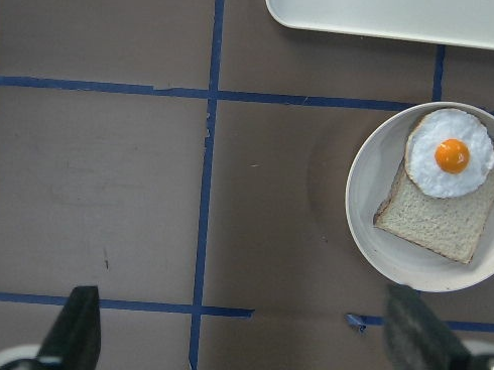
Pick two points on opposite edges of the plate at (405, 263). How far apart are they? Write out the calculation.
True span ≈ 19.8 cm
Edge pixels: (433, 103), (433, 290)
Apparent span = 290 - 103 = 187 px
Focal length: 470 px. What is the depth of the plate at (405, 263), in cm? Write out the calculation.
Depth = focal length * true span / apparent span = 470 * 19.8 / 187 = 49.8 cm
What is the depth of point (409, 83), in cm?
50.2
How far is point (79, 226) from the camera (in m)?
0.514
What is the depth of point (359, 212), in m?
0.499
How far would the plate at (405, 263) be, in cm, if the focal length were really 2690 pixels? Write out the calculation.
Depth = focal length * true span / apparent span = 2690 * 19.8 / 187 = 284.8 cm
